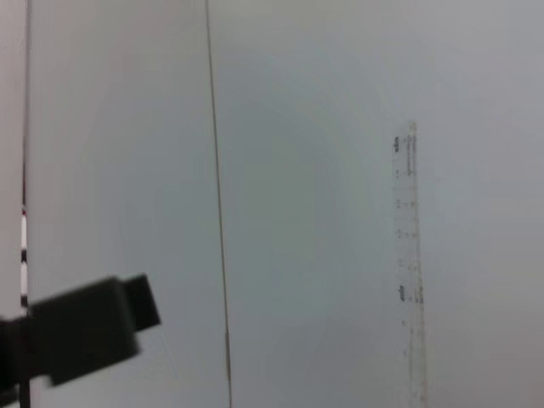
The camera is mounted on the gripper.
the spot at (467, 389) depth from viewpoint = 38 cm.
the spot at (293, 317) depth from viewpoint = 47 cm.
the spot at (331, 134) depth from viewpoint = 46 cm.
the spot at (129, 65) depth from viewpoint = 66 cm.
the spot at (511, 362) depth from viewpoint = 36 cm.
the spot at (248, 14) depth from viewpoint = 53 cm.
